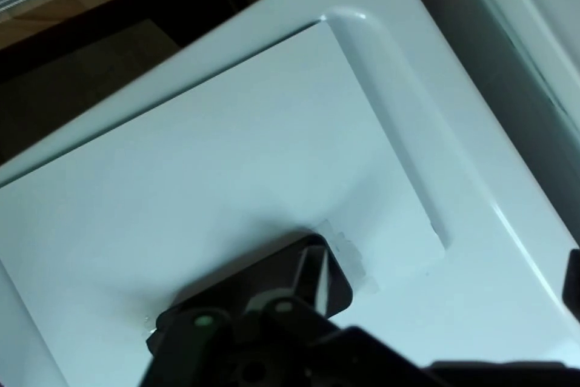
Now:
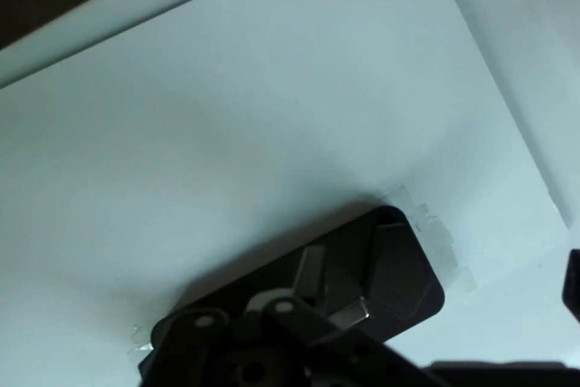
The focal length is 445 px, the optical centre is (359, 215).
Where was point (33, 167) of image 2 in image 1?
[76, 210]
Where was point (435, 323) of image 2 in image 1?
[350, 315]
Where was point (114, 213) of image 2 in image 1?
[129, 241]
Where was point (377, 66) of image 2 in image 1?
[307, 136]
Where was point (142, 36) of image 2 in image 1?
[146, 119]
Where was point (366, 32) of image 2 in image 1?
[299, 112]
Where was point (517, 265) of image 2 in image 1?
[408, 275]
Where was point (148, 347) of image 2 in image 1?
[155, 330]
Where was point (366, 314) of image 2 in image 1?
hidden
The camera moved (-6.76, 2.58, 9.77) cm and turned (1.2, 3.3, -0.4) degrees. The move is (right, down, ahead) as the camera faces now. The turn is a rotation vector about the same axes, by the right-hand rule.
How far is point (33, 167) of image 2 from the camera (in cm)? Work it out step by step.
Match in image 1: (76, 210)
Lens distortion: small
Without the rotation = (76, 210) rotated by (-1.2, -3.3, 0.4) degrees = (39, 217)
Disparity in y = 217 - 167 = 50 px
Pixels from centre = 217 - 215 = 2 px
Depth = (focal length * move down - pixels from centre * move ahead) / disparity = (445 * 2.58 - 2 * 9.77) / 50 = (1148.1 - 19.54) / 50 = 1128.56 / 50 = 22.6 cm
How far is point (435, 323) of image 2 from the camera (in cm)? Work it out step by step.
Match in image 1: (350, 315)
Lens distortion: small
Without the rotation = (350, 315) rotated by (-1.2, -3.3, 0.4) degrees = (323, 325)
Disparity in x = 323 - 435 = -112 px
Pixels from centre = 323 - 359 = -36 px
Depth = (focal length * move right - pixels from centre * move ahead) / disparity = (445 * (-6.76) - (-36) * 9.77) / (-112) = (-3008.2 - (-351.72)) / (-112) = -2656.48 / (-112) = 23.7 cm
